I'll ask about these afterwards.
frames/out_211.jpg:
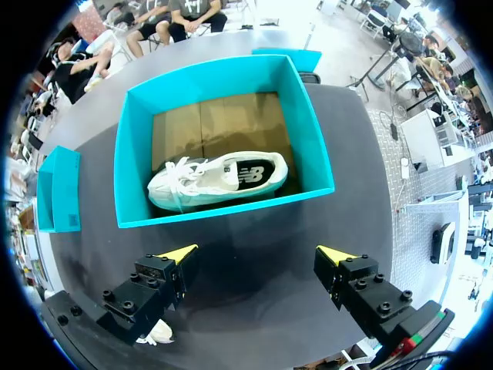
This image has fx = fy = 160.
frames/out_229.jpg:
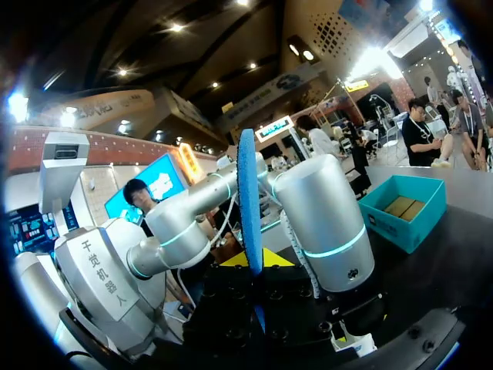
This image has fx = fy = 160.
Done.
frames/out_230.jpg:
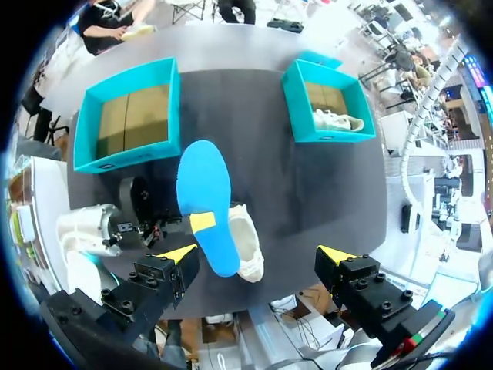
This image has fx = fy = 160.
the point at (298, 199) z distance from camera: 0.596 m
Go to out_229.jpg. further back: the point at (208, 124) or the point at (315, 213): The point at (208, 124)
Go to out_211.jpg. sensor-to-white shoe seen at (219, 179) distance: 0.261 m
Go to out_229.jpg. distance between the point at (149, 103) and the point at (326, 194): 5.106 m
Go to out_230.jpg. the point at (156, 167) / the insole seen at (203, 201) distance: 0.333 m
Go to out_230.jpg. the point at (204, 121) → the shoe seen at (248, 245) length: 0.423 m
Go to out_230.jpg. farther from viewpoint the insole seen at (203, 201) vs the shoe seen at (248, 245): The shoe
